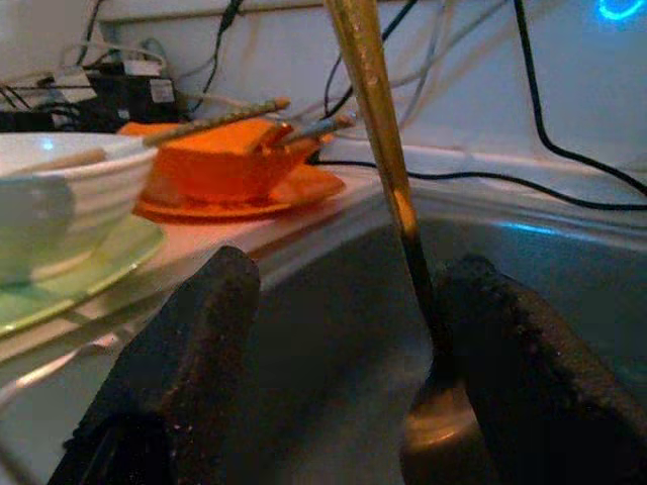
What's farther from the viewpoint: the spot at <506, 311> or the spot at <73, 303>? spot at <73, 303>
What's farther from the viewpoint: the spot at <278, 135> or the spot at <544, 419>? spot at <278, 135>
What's farther from the viewpoint: the spot at <581, 351> or the spot at <380, 234>? spot at <380, 234>
What's farther from the viewpoint: the long golden metal spoon at <376, 112> or the spot at <80, 281>? spot at <80, 281>
Say how far the long golden metal spoon at <376, 112> is from the spot at <80, 281>. Use centimeters. Just the number. 18.6
